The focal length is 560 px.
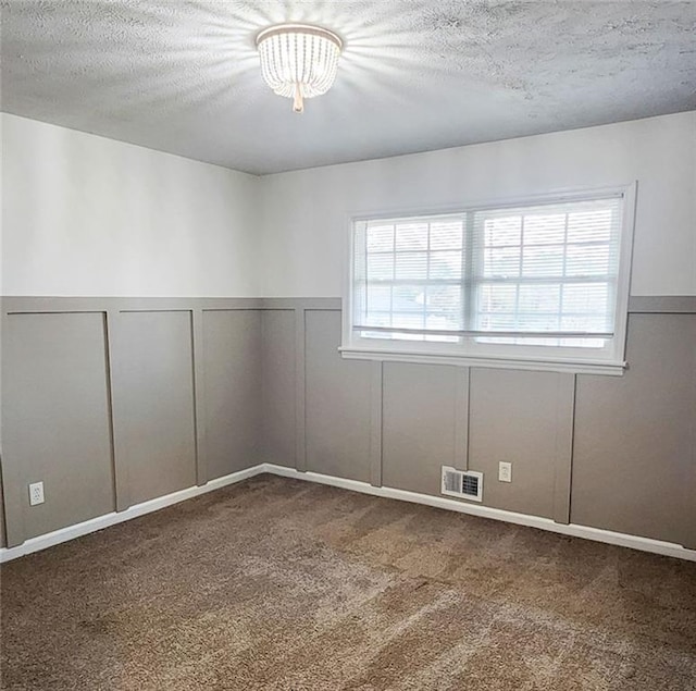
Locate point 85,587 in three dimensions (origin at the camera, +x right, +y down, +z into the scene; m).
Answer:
(-1.27, 1.17, 2.70)

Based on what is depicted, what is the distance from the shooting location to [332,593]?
2660mm

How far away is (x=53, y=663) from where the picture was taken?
2135mm

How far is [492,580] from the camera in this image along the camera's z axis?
9.14 feet

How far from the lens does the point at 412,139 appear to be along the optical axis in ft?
11.0

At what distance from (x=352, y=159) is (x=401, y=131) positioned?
74cm

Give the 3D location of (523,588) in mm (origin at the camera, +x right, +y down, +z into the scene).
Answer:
(857, 1183, 2709)

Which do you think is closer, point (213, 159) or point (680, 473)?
point (680, 473)

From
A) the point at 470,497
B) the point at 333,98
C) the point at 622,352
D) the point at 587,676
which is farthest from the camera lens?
the point at 470,497

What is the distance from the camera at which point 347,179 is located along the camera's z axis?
3.97m

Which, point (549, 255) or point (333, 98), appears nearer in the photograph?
point (333, 98)

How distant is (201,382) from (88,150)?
5.42 feet

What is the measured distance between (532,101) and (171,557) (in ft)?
9.81

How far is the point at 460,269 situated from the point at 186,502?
2443 mm

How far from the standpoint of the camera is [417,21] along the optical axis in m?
1.85

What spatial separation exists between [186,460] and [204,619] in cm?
162

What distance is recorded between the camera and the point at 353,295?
403 cm

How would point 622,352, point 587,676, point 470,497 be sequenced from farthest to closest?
point 470,497
point 622,352
point 587,676

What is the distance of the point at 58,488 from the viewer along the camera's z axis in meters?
3.17

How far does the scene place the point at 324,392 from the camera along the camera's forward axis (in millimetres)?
4211

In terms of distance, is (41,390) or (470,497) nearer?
(41,390)

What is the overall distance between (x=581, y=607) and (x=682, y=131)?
2408mm

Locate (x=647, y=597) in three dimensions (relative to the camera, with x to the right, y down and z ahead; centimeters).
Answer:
(140, 118, 260)
